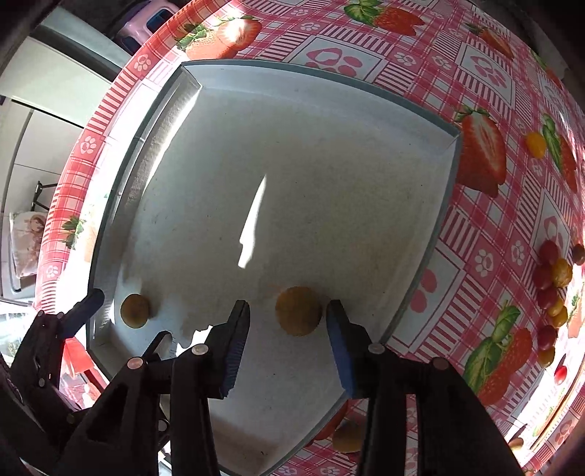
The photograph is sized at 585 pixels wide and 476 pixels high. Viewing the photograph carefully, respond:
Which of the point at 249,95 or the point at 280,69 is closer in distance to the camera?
the point at 280,69

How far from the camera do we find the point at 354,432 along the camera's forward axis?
11.5 cm

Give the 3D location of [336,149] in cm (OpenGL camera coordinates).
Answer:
(3.1, 6.4, -13.0)

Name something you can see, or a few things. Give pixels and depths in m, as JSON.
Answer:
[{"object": "tray", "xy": [329, 146], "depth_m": 0.131}]

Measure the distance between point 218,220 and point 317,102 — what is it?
0.107 m

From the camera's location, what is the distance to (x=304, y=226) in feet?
0.440

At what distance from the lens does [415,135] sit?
4.35 inches

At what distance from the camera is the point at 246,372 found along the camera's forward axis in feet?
0.462

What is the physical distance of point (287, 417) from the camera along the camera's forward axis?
13.4 cm

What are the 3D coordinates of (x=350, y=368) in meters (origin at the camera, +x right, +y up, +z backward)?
(0.023, -0.043, -0.071)

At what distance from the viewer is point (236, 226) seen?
14.3 centimetres

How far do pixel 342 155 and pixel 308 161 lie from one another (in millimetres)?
22

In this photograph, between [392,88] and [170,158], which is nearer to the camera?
[392,88]

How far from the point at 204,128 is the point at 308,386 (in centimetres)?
20.5

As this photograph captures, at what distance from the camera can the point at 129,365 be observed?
6.4 centimetres

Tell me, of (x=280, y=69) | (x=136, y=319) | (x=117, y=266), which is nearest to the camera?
(x=280, y=69)

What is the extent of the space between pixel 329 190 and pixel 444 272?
9.1 cm

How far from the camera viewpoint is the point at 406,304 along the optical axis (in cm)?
9.4
